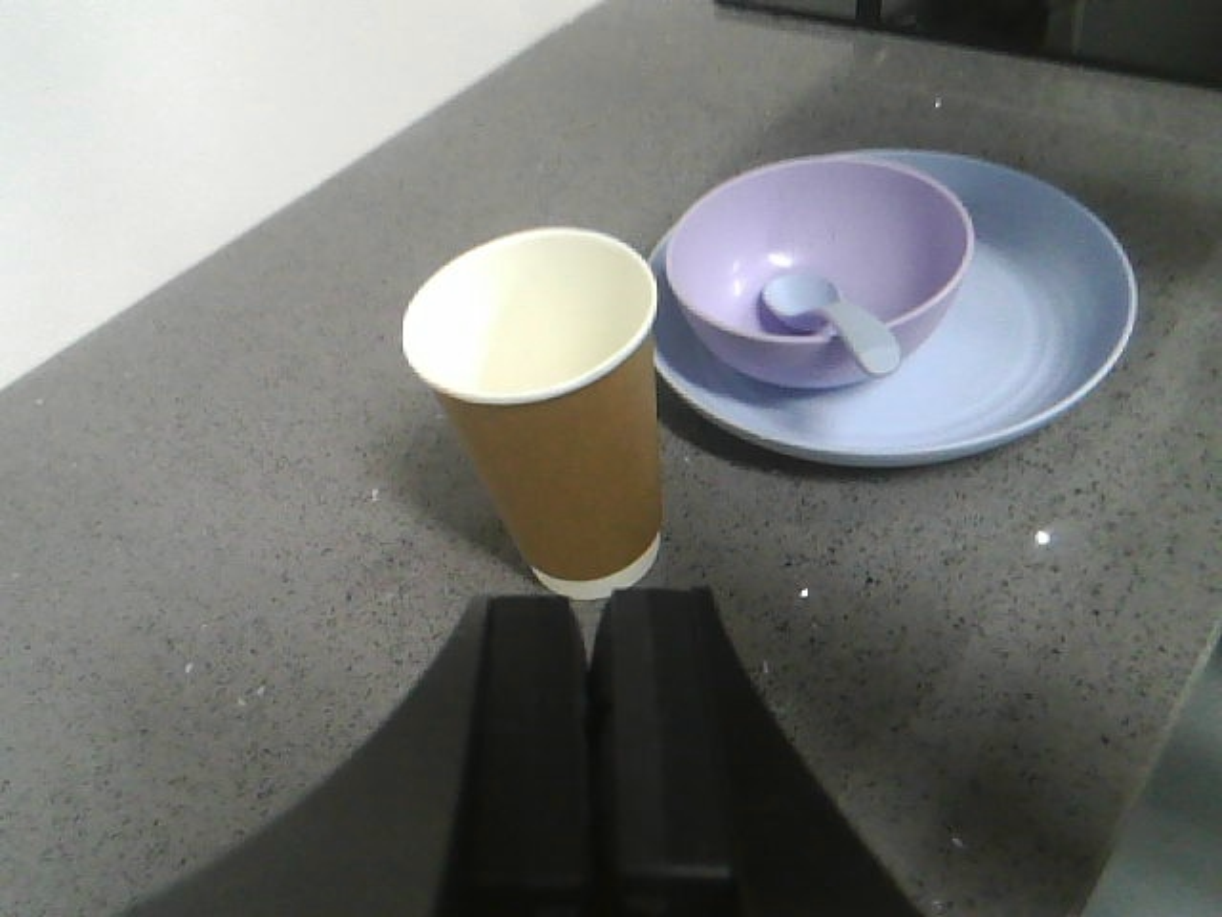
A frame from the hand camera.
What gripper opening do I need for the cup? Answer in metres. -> 0.075
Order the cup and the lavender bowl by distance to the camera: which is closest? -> cup
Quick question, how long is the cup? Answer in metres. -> 0.144
